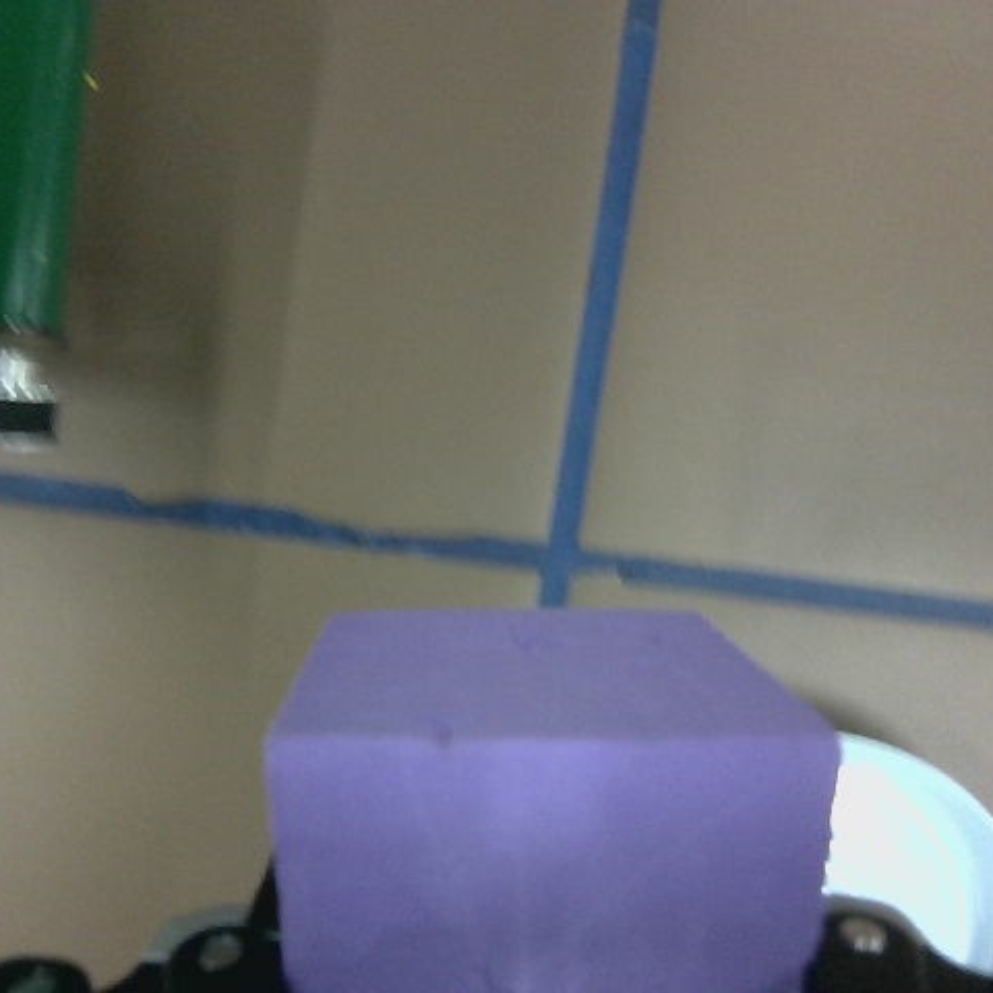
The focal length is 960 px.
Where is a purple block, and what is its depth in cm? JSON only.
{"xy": [530, 801], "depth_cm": 9.9}
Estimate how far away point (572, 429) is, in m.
0.295
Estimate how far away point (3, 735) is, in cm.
29.6
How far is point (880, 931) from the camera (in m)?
0.111
